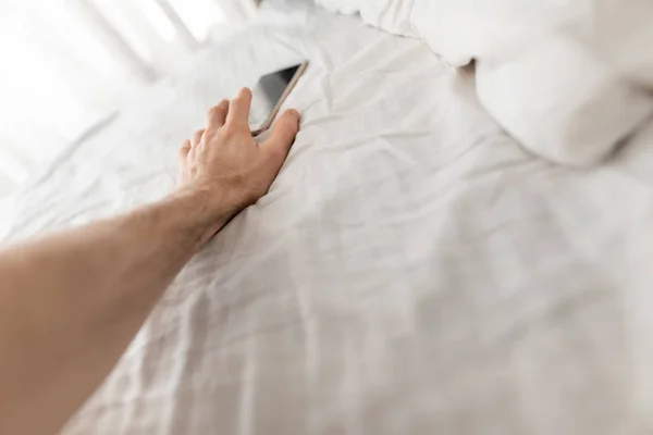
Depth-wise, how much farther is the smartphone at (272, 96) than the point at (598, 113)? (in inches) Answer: 15.7
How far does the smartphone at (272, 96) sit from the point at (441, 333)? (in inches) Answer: 20.1
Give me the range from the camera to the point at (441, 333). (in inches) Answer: 25.0
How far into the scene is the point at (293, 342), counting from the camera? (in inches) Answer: 26.4
